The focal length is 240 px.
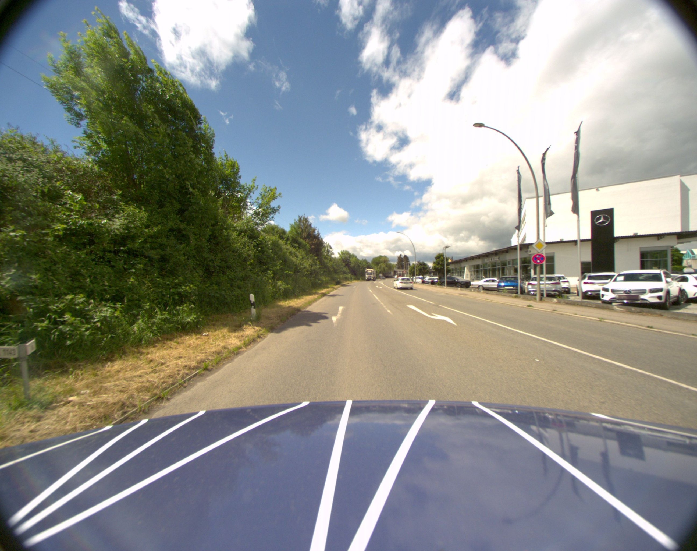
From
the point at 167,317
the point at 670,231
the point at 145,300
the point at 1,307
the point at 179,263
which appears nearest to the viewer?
the point at 1,307

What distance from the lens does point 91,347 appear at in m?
4.39

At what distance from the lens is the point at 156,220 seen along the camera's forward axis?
302 inches

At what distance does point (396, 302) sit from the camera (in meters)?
15.0

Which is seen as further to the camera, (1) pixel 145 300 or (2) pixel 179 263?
(2) pixel 179 263

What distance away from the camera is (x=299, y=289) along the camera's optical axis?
62.3 ft

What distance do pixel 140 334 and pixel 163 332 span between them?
1.94 ft

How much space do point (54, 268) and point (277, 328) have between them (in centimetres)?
506

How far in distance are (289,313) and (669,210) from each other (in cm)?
3794

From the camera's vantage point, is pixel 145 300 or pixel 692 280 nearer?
pixel 145 300

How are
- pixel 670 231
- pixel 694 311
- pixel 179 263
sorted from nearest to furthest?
pixel 179 263 → pixel 694 311 → pixel 670 231

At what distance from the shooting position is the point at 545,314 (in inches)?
410

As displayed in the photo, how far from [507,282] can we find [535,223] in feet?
51.9

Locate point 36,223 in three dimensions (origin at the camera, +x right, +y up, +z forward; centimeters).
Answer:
(-668, 116, 521)

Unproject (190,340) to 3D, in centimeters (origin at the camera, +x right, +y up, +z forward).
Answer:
(-416, -163, 640)

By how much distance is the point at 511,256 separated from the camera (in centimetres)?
3524

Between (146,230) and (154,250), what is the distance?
0.62 m

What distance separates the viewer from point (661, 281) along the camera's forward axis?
10.2m

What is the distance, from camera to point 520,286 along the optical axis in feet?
58.7

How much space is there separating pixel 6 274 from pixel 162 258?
3518mm

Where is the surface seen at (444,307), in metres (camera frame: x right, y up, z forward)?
(5.01, -1.53, 12.95)

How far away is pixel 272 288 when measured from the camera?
14.3m

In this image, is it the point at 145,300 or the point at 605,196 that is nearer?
the point at 145,300
